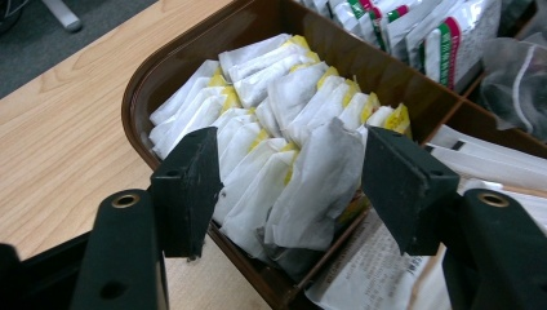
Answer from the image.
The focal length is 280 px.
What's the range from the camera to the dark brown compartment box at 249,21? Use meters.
About 0.173m
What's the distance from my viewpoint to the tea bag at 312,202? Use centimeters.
About 11.7cm
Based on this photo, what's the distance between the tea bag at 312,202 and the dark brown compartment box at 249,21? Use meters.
About 0.121m
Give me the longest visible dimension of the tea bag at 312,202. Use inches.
About 2.1in
